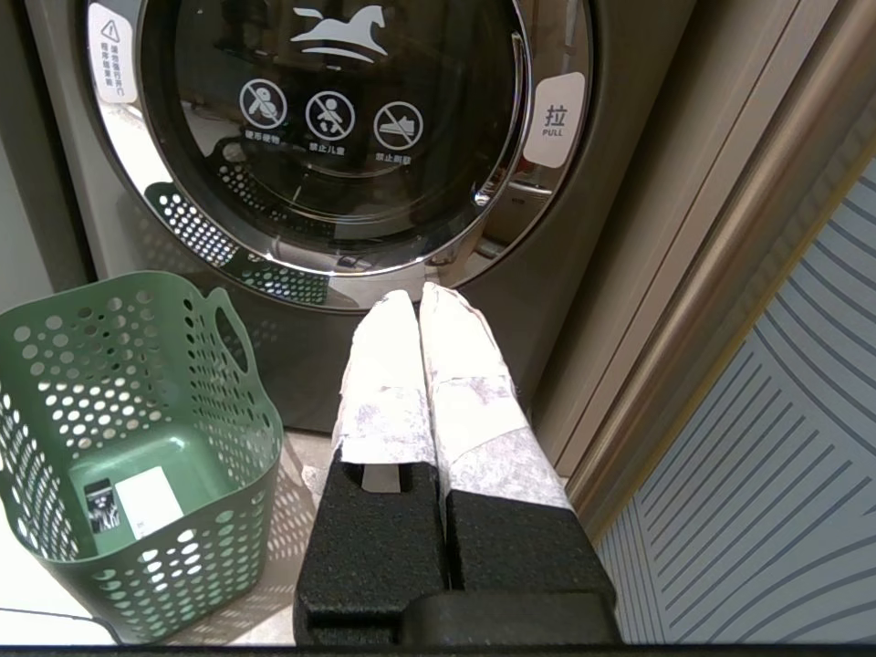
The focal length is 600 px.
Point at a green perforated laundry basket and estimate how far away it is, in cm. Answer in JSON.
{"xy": [124, 438], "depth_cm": 95.3}
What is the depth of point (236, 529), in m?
0.633
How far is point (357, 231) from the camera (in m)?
0.736
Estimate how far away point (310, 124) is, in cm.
65.4
